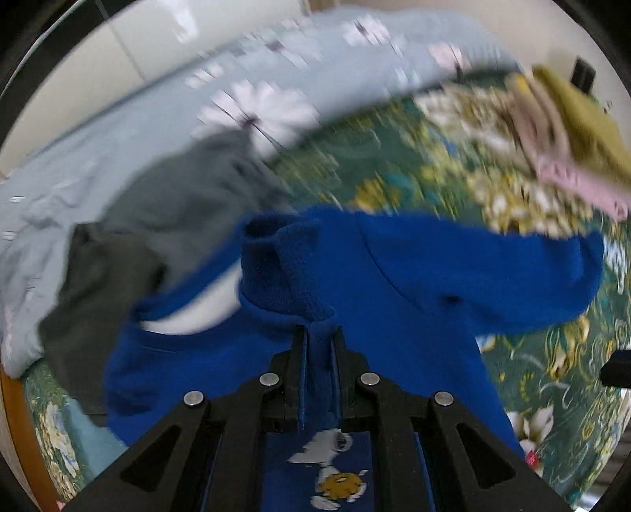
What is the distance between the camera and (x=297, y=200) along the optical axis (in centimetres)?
29.9

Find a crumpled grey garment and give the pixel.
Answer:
[174, 205]

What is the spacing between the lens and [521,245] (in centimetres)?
19.0

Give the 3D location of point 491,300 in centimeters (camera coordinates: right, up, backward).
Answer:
(16.6, -2.8, -18.0)

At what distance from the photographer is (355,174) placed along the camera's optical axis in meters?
0.30

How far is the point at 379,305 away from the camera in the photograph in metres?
0.19

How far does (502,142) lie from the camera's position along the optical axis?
285 mm

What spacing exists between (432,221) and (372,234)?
0.224ft

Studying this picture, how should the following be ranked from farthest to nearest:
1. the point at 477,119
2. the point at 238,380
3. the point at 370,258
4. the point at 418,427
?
the point at 477,119, the point at 370,258, the point at 238,380, the point at 418,427

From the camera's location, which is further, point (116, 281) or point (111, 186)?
point (111, 186)

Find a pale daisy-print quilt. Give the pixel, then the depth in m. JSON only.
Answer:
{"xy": [166, 118], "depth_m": 0.394}

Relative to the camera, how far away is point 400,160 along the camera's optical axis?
0.30 metres

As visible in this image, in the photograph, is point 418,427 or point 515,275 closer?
point 418,427

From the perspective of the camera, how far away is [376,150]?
12.20 inches

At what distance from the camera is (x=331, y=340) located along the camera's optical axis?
10.5 cm

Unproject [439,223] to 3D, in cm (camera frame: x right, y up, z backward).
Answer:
(12.9, 4.8, -22.2)

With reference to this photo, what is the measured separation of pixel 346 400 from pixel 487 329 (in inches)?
7.49

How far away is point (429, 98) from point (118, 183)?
651 mm

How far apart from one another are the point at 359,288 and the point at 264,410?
144 millimetres
